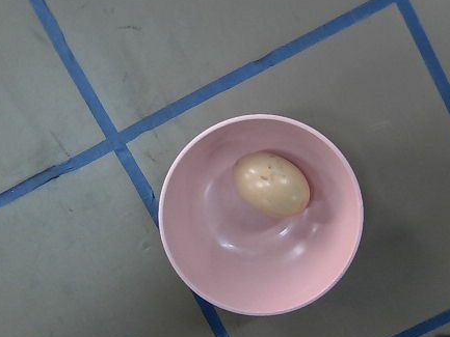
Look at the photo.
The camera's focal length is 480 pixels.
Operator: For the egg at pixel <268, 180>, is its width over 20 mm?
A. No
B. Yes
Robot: B.
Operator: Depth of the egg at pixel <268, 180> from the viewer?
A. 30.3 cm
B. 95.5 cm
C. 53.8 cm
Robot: A.
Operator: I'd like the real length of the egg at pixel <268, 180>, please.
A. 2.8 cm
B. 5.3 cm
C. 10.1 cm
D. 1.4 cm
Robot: B.
